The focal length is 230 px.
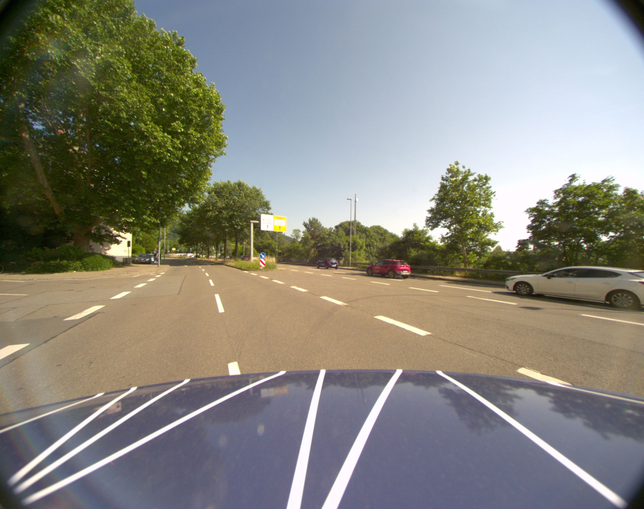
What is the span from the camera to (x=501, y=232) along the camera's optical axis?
2019 centimetres

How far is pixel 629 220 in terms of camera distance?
11.5 m

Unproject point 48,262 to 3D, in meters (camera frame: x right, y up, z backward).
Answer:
(-21.40, -0.43, -17.58)

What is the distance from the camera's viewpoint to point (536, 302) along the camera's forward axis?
30.6 feet

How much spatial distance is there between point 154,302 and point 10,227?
69.8 feet

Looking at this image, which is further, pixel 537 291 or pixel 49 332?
pixel 537 291

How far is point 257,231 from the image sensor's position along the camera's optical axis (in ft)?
120

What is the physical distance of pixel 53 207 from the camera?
18733 mm

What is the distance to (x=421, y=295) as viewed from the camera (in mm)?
10069

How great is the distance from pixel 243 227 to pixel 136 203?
16.0 m

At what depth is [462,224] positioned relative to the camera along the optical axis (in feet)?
62.9

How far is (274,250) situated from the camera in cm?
6672

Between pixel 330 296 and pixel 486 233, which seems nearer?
pixel 330 296

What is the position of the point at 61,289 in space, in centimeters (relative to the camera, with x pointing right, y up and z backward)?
(-1194, -150, -1034)

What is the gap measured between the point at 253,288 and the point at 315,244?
3650cm

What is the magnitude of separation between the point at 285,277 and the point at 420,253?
1503 centimetres

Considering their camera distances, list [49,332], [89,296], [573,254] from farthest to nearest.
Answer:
1. [573,254]
2. [89,296]
3. [49,332]

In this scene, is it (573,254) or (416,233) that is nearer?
(573,254)

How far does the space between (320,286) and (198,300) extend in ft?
18.6

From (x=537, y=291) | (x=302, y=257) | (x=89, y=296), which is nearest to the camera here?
(x=89, y=296)

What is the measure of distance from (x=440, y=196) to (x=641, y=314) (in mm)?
15511

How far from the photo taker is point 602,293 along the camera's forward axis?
8.06m

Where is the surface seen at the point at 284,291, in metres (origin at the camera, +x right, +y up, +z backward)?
(-1.75, -1.55, -10.06)
